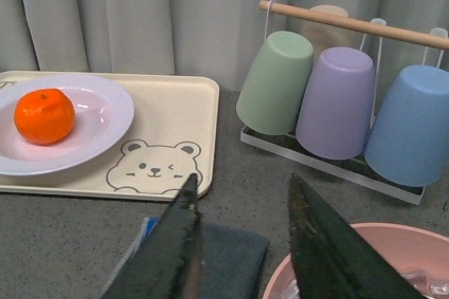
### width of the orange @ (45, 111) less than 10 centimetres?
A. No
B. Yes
B

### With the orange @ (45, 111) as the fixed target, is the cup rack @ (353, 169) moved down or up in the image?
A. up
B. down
A

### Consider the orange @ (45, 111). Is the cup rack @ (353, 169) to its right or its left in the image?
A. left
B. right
B

